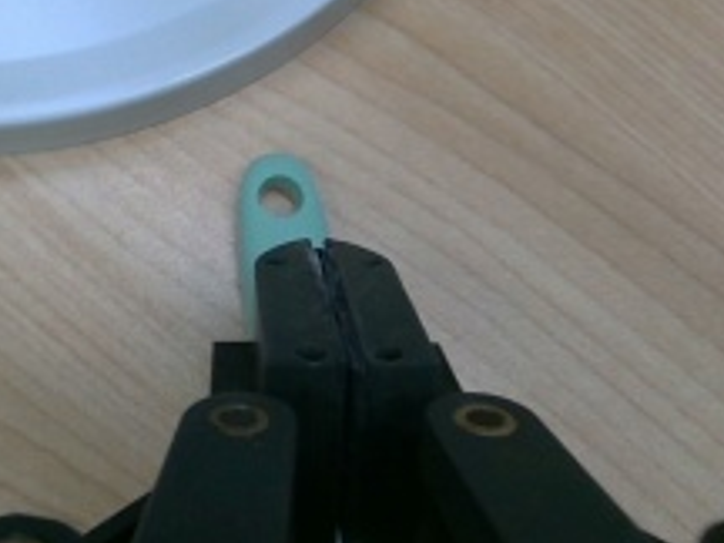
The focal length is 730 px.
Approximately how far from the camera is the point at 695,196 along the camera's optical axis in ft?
0.501

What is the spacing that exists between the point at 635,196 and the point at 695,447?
1.88 inches

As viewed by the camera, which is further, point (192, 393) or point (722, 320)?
point (722, 320)

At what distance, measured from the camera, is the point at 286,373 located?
77 mm

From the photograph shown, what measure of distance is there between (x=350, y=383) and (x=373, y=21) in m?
0.091

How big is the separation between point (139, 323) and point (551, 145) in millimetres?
86

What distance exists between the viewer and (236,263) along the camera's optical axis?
0.429ft

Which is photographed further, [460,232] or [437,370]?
[460,232]

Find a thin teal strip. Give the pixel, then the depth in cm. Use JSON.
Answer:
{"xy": [276, 209], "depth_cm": 13.5}

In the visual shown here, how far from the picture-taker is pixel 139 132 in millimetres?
131

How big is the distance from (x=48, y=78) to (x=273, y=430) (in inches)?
3.30

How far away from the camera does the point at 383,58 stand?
145mm

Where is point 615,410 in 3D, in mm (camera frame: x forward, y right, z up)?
(141, 45, -25)

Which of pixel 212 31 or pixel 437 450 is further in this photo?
pixel 212 31

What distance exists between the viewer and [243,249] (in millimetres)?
130

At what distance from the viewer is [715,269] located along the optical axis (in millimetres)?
150

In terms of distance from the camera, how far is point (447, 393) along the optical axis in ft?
0.267

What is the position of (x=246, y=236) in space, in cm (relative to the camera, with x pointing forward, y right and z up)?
(12.9, -2.1, 0.6)
